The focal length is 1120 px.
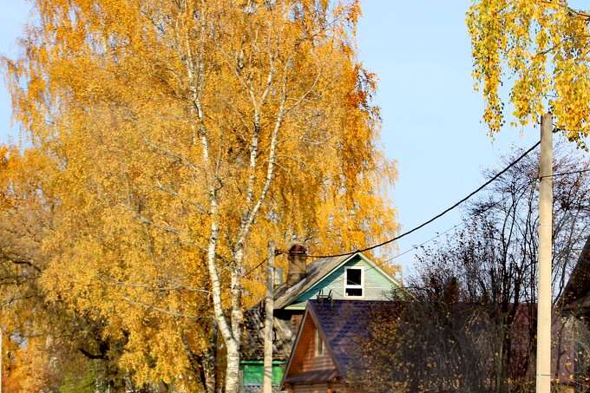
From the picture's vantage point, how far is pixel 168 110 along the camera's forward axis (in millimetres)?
33074

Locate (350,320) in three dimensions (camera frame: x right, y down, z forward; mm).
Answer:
(2136, 4816, 43211)

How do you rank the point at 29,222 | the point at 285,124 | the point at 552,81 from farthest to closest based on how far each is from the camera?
the point at 29,222, the point at 285,124, the point at 552,81

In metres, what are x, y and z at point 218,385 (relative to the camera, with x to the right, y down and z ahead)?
(-3.56, 8.75, 51.63)

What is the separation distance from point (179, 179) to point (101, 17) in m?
9.41

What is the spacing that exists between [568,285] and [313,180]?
28.9 feet

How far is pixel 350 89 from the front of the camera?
35836 millimetres

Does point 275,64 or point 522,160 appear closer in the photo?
point 522,160

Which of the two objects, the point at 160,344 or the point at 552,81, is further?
the point at 160,344

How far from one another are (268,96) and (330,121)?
226 cm

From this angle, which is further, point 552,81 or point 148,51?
point 148,51

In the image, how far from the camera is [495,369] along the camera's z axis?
27.8 metres

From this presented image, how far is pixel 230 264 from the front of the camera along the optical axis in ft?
111

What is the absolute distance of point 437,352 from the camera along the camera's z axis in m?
28.6

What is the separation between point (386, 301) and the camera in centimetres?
3333

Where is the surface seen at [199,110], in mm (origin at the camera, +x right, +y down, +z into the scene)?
(-2797, -2527, 33315)

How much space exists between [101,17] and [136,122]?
8717 millimetres

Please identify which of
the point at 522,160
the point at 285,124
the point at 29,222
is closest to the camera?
the point at 522,160

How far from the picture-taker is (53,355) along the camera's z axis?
1934 inches

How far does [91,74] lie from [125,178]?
197 inches

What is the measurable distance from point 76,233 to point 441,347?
14.5m

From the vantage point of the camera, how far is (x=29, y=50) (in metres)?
45.4

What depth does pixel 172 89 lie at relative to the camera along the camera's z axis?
114ft
